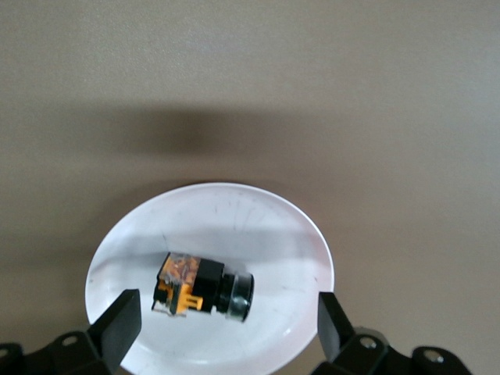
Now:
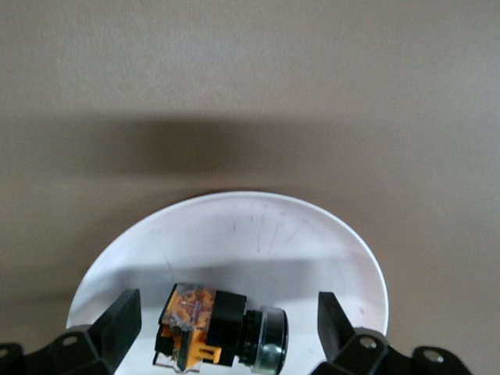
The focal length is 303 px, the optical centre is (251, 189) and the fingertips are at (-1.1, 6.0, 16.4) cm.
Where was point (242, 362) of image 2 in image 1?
[218, 310]
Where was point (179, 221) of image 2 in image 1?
[173, 204]
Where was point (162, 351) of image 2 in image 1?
[159, 299]
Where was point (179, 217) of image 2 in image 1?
[173, 201]
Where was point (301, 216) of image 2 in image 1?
[268, 203]
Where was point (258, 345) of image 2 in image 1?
[231, 298]
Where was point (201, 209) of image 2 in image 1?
[190, 195]
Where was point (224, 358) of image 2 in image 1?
[205, 306]
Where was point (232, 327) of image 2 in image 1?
[211, 283]
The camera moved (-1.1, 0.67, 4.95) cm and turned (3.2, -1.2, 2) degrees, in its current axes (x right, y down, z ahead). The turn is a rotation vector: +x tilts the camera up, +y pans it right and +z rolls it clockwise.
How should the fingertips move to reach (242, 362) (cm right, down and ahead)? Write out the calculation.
Same point in image 1: (218, 310)
Lens distortion: small
Without the rotation = (218, 310) rotated by (-3.2, 1.2, -2) degrees = (228, 331)
Parallax in y = 331 − 362 = -31 px
Pixels from centre = 331 − 189 = 142 px
Depth = (focal length × move down − pixels from centre × move ahead) ÷ parallax = (303 × 0.67 − 142 × 4.95) ÷ (-31) = (203.01 − 702.9) ÷ (-31) = -499.89 ÷ (-31) = 16.1 cm
Right of the camera = (x − centre x) × depth ÷ focal length = (242 − 251) × 16.1 ÷ 303 = -0.5 cm
Down from the camera = (y − centre y) × depth ÷ focal length = (362 − 189) × 16.1 ÷ 303 = 9.2 cm
From the fingertips = (right, down, depth) − fingertips = (-0.5, 9.2, 16.1) − (-1.1, 6.0, 16.4) = (0.6, 3.2, -0.3) cm
Between the fingers? no
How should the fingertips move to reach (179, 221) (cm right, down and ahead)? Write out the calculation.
Same point in image 1: (173, 204)
Lens distortion: small
Without the rotation = (173, 204) rotated by (-3.2, 1.2, -2) degrees = (180, 224)
Parallax in y = 224 − 221 = 3 px, too small to triangulate
Depth by eye ≈ 16.4 cm
Right of the camera = (x − centre x) × depth ÷ focal length = (179 − 251) × 16.4 ÷ 303 = -3.9 cm
Down from the camera = (y − centre y) × depth ÷ focal length = (221 − 189) × 16.4 ÷ 303 = 1.7 cm
From the fingertips = (right, down, depth) − fingertips = (-3.9, 1.7, 16.4) − (-1.1, 6.0, 16.4) = (-2.8, -4.3, 0.0) cm
Between the fingers? no
